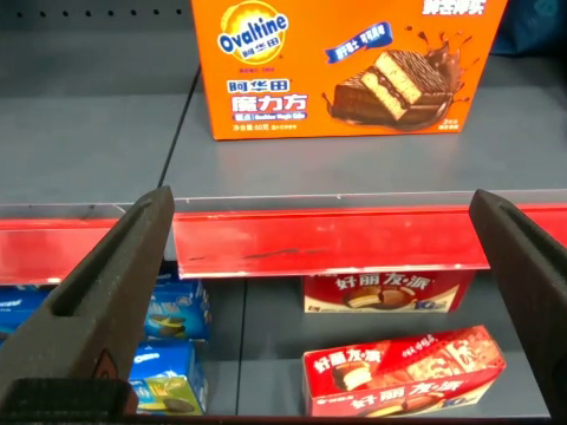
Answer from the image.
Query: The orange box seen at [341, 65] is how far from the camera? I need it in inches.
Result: 9 inches
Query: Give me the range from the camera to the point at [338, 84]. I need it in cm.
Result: 23 centimetres
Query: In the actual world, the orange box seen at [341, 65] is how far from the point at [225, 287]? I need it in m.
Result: 0.49 metres
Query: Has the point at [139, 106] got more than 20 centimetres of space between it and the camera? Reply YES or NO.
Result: YES
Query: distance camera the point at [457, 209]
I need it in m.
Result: 0.21 metres
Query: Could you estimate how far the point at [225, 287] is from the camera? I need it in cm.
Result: 65 centimetres
